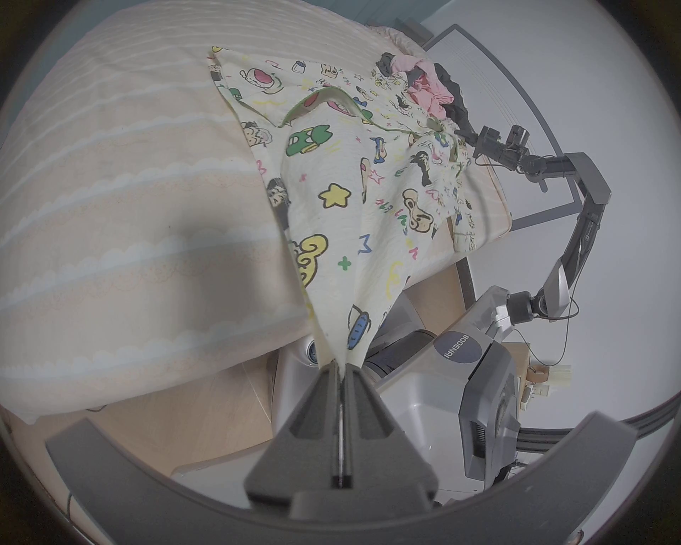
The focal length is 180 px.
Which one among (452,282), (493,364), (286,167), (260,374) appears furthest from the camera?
(452,282)

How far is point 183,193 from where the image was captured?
125mm

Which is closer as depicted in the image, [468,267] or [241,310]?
[241,310]

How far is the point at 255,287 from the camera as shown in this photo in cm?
15.0

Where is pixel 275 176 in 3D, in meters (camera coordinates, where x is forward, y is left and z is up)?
(0.165, 0.064, 0.095)

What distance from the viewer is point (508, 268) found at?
89.7 centimetres

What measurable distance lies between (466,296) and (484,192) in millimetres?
831

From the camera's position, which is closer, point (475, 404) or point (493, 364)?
point (475, 404)

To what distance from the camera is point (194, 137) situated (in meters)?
0.133

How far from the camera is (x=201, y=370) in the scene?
5.05 inches

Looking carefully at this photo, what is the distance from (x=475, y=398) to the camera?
0.518 feet

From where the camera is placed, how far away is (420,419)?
6.83 inches

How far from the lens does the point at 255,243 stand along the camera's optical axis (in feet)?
0.504

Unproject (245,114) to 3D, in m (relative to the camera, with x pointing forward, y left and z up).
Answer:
(0.160, 0.110, 0.186)

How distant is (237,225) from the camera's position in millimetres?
147

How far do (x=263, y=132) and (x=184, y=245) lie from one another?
0.149 m

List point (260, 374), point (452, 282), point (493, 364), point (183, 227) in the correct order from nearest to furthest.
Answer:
point (183, 227) → point (493, 364) → point (260, 374) → point (452, 282)

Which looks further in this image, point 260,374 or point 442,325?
point 442,325

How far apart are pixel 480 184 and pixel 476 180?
46 millimetres

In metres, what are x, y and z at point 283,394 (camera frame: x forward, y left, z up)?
(0.318, 0.111, -0.241)

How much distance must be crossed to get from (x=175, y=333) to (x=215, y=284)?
5.3cm

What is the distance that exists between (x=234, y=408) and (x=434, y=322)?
1.056 meters
